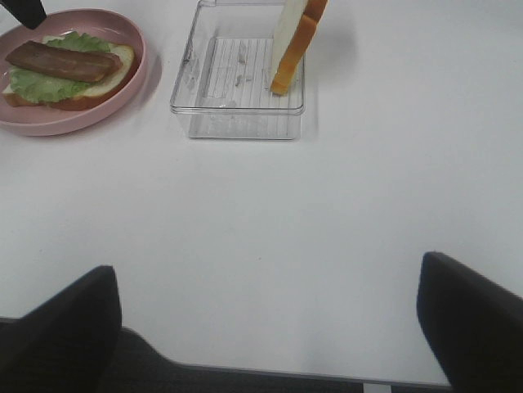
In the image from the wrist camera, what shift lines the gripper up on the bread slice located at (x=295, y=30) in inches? 2 inches right, then 3 inches up
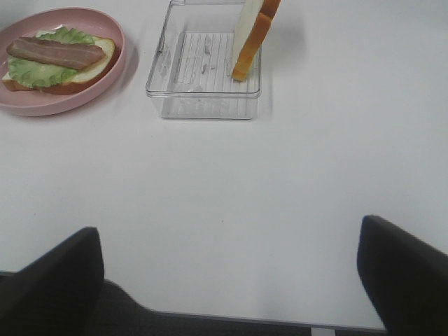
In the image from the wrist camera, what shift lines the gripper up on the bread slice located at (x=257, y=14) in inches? 2 inches right, then 3 inches up
